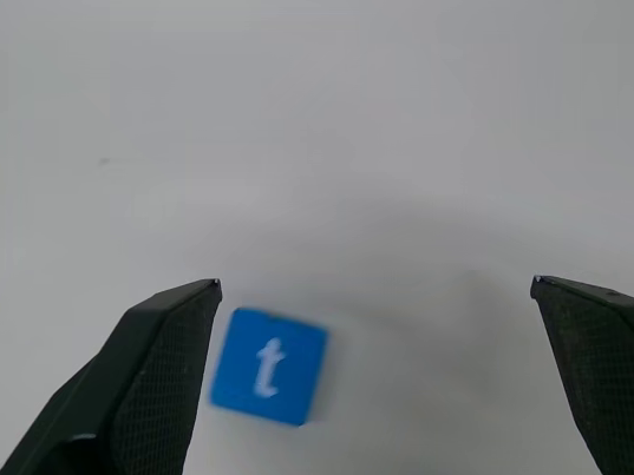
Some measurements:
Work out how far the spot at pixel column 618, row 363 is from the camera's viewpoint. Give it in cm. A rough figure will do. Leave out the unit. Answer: 7
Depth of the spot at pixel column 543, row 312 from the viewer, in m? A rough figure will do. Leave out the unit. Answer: 0.10
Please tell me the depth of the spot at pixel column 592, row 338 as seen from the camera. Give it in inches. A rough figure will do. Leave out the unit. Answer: 3
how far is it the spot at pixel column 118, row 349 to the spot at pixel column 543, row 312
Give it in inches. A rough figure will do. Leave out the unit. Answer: 3
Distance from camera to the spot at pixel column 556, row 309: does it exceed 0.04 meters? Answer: yes
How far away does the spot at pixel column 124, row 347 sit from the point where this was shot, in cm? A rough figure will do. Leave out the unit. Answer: 7
